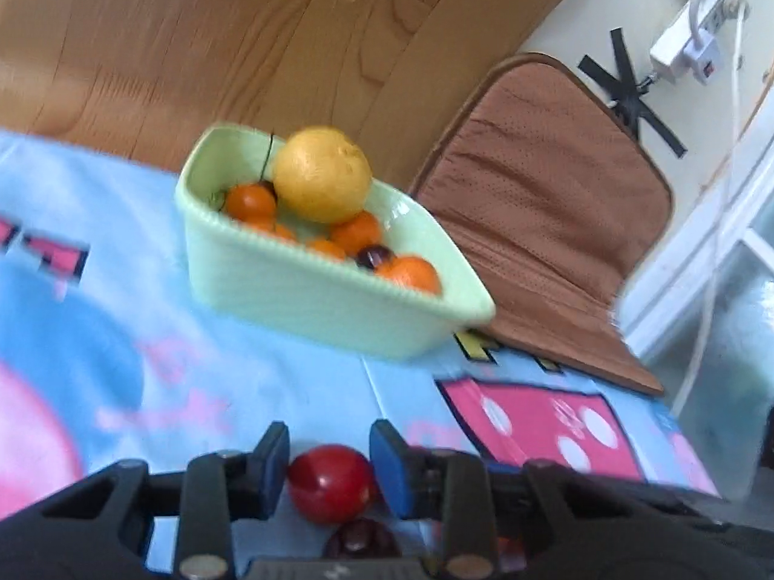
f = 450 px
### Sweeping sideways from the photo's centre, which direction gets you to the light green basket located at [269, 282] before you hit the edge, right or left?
left

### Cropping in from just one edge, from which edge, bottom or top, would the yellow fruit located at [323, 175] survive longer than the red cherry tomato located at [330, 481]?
bottom

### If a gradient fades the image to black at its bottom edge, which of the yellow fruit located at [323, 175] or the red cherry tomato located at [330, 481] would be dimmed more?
the red cherry tomato

